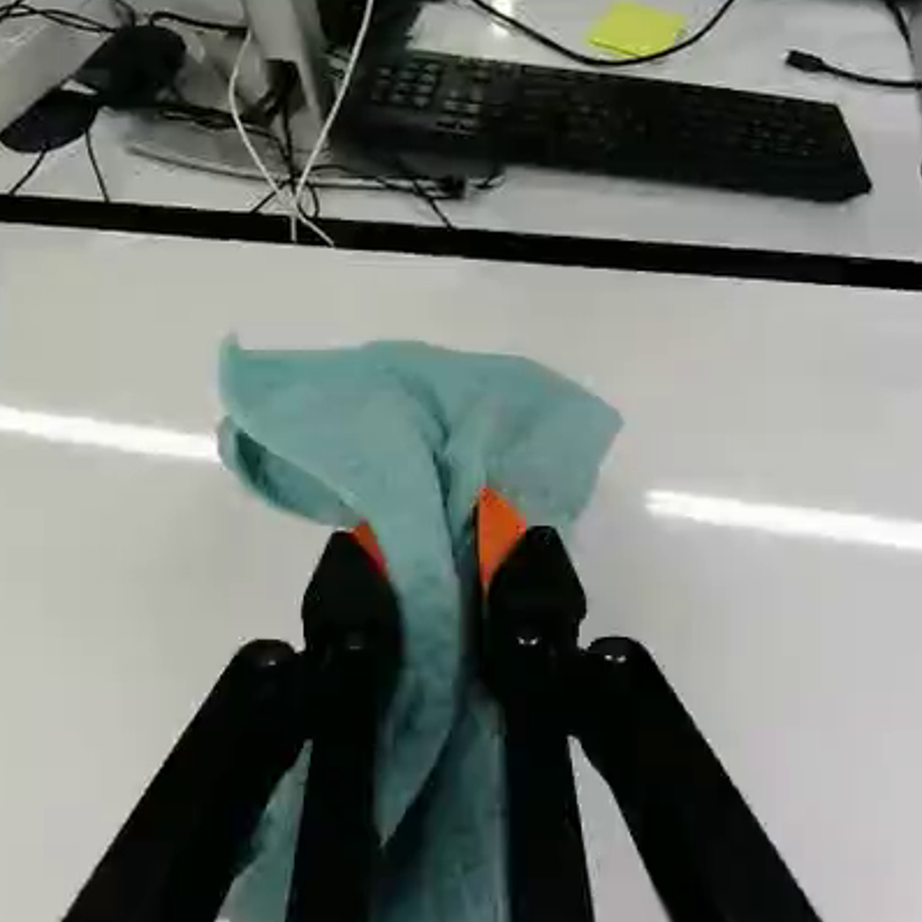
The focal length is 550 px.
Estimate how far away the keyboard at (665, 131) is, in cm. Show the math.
Physical size ≈ 42.7 cm
Opposite edges: (348, 98), (855, 151)
Size in pixels = sqrt((855 - 348)^2 + (151 - 98)^2) = 510 px
Distance = focal length * physical size / size in pixels = 550 * 42.7 / 510 = 46.0 cm
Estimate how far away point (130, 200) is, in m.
0.466
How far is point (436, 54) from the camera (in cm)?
50.9
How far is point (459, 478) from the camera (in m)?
0.148
